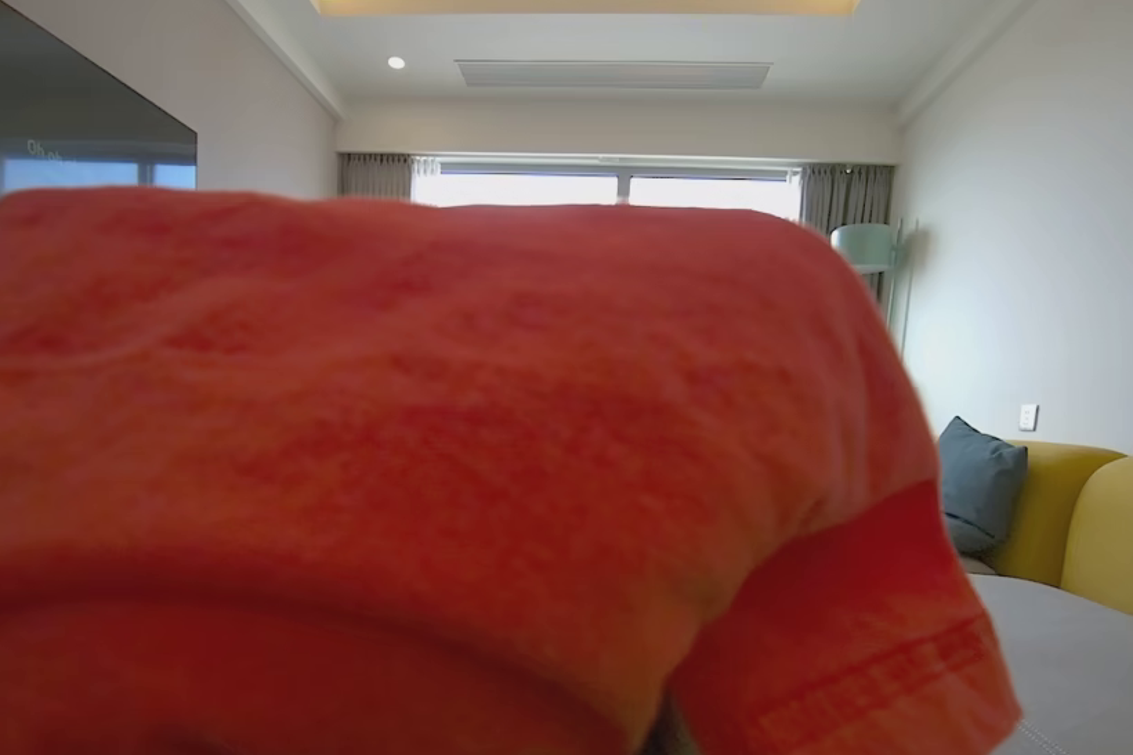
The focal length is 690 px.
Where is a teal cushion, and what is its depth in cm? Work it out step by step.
Position in the image: (981, 461)
Endpoints: (983, 434), (983, 553)
Size in the image = 553 - 434 = 119 px
True size ≈ 29.0 cm
Distance = focal length · true size / size in the image = 690 · 29.0 / 119 = 168.2 cm
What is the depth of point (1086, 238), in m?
1.853
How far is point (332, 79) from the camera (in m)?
3.140
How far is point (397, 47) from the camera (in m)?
2.867
